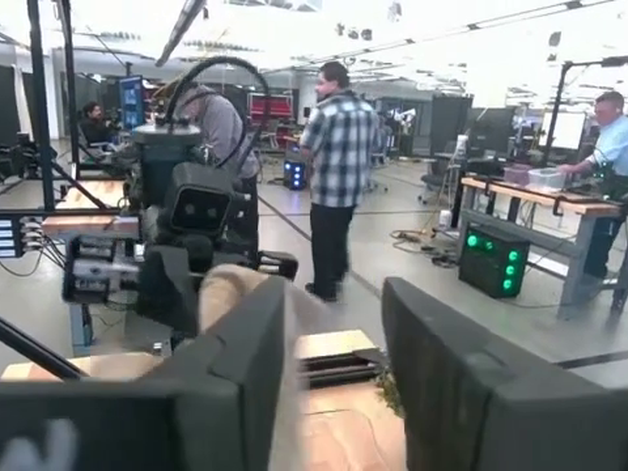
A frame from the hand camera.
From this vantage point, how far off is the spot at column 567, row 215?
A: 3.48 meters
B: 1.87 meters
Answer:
A
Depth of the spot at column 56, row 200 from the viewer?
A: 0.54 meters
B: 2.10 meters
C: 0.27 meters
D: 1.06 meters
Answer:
B
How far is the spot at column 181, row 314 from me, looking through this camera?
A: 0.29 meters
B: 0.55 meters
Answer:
A
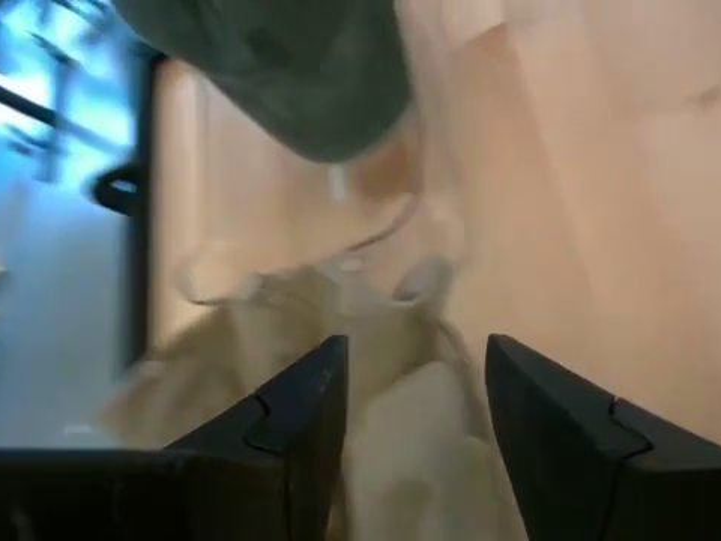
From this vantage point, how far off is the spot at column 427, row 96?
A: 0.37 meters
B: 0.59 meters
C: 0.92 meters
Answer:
A
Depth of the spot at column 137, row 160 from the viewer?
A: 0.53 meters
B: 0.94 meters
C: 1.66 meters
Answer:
A
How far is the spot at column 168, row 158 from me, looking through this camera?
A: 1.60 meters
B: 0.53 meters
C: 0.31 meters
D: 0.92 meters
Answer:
B
